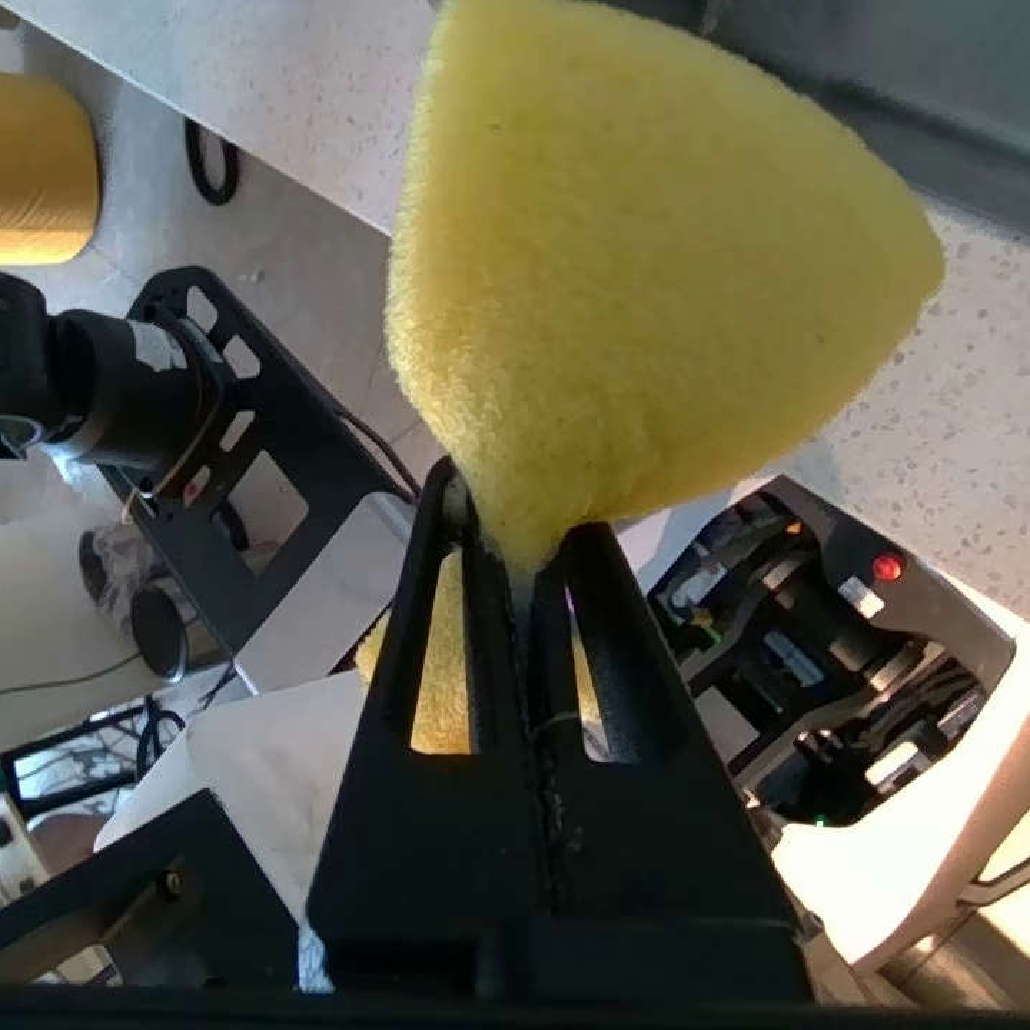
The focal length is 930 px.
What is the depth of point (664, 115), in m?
0.087
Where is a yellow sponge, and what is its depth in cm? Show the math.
Position in the image: (664, 269)
Edge pixels: (392, 361), (817, 107)
Size in pixels = sqrt((817 - 392)**2 + (361 - 107)**2) = 495 px
Physical size ~ 5.0 cm
Distance = focal length * physical size / size in pixels = 930 * 5.0 / 495 = 9.4 cm
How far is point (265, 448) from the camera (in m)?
0.560
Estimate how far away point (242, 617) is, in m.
0.561
